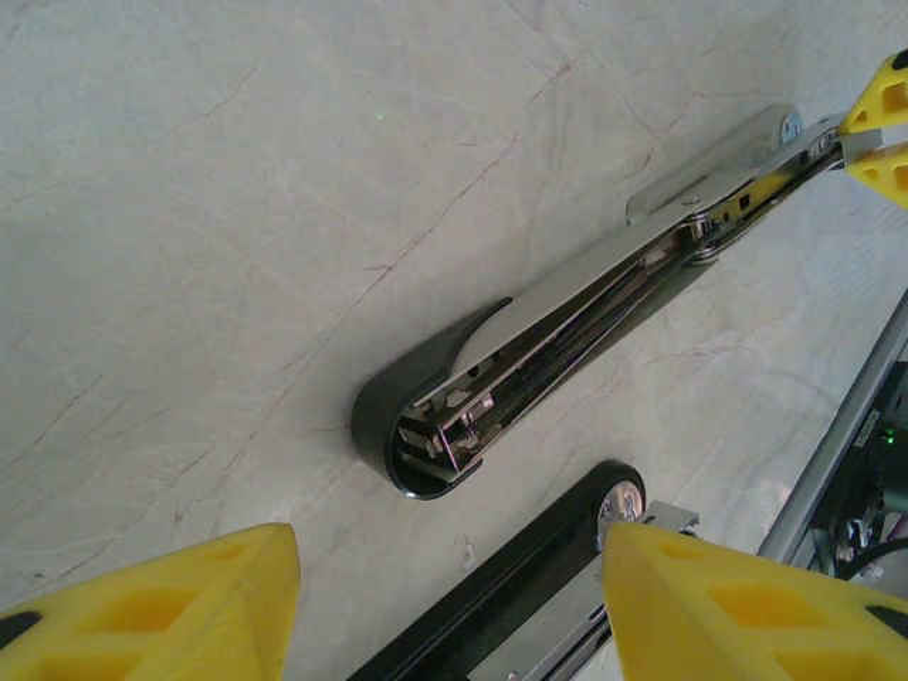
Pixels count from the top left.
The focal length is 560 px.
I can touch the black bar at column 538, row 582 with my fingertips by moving 2.9cm to the right, 7.6cm down and 5.9cm forward.
